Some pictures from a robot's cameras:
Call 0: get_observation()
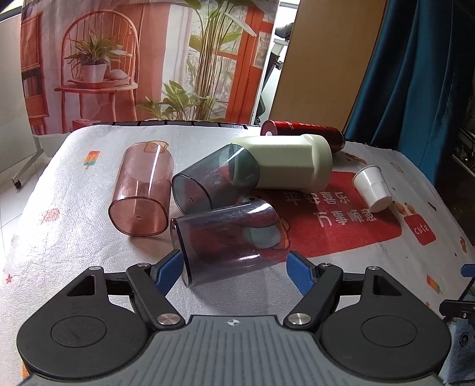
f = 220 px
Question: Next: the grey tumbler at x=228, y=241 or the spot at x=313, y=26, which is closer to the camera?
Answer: the grey tumbler at x=228, y=241

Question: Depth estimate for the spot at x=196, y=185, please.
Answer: 214 mm

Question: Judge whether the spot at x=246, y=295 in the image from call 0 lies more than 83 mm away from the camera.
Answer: yes

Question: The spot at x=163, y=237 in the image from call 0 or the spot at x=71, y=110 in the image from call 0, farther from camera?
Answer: the spot at x=71, y=110 in the image from call 0

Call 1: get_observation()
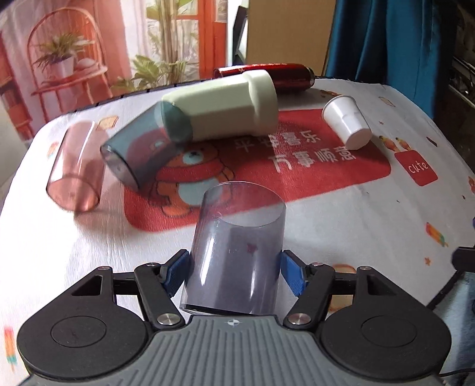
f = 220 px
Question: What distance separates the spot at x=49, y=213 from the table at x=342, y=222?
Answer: 347 mm

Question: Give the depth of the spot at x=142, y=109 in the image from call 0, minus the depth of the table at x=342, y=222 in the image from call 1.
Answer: 605 mm

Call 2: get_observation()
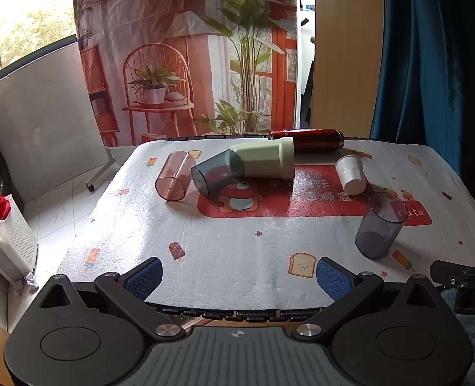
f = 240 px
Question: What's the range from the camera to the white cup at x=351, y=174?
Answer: 440 mm

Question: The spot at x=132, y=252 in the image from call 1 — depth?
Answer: 188 mm

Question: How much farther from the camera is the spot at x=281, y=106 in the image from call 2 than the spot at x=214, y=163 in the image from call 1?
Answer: 740 mm

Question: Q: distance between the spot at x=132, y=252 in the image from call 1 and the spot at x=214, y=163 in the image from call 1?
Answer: 137 mm

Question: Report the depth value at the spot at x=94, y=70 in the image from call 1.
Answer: 653 mm

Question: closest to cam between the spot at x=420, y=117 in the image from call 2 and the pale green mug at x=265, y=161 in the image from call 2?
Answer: the pale green mug at x=265, y=161 in the image from call 2

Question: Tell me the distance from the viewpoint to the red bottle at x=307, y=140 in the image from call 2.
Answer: 567 mm

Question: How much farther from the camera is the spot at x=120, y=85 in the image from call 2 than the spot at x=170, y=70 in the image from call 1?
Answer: 398 mm

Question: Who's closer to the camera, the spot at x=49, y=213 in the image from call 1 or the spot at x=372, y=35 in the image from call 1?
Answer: the spot at x=49, y=213 in the image from call 1

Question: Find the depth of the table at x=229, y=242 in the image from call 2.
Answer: 386 mm

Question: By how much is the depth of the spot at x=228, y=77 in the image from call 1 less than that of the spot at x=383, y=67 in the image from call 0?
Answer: 234 mm

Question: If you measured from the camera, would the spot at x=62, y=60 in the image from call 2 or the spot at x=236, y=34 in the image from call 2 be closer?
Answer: the spot at x=236, y=34 in the image from call 2

